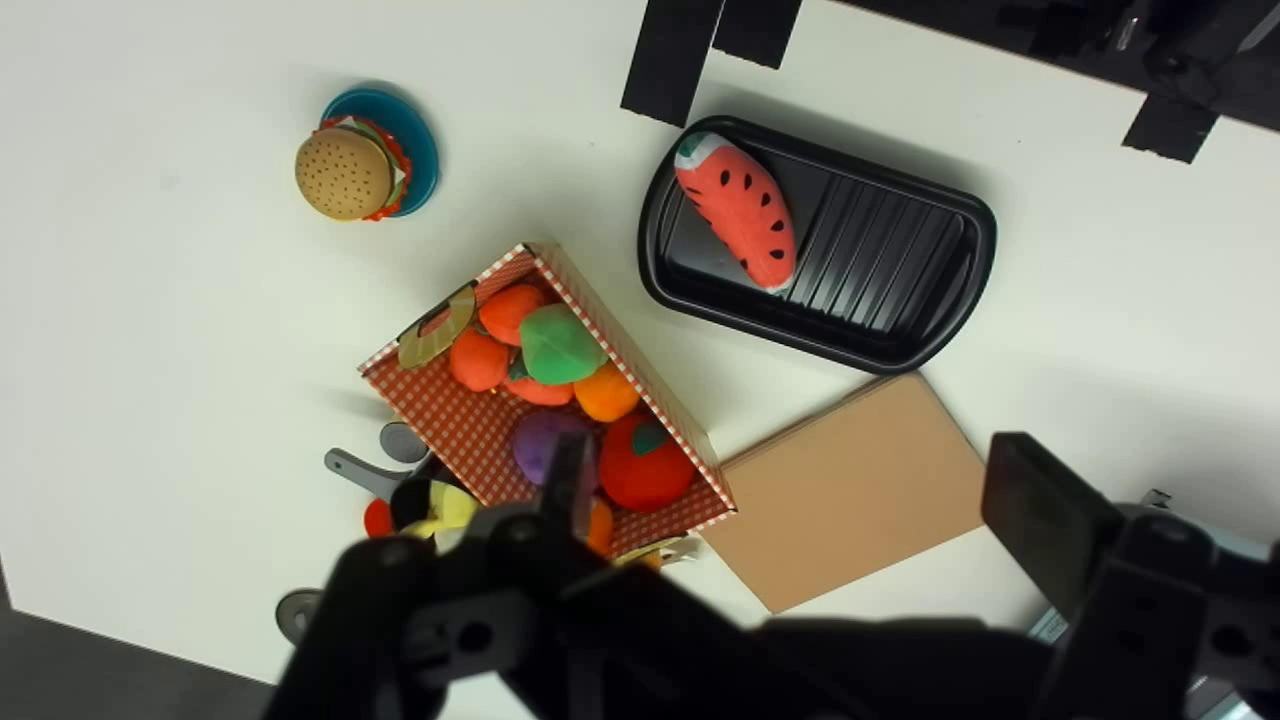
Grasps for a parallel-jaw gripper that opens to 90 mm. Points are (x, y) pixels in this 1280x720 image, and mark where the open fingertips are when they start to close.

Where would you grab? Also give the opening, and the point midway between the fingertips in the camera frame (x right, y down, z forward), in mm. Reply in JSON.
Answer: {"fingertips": [[819, 214], [837, 117]], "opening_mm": 70, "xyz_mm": [134, -141, 533]}

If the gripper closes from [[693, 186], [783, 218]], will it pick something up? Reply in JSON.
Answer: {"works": false, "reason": "too_narrow"}

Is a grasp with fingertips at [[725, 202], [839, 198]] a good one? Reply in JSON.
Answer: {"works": false, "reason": "finger_hits_object"}

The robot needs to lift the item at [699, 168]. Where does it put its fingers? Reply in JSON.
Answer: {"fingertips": [[704, 235], [774, 167]]}

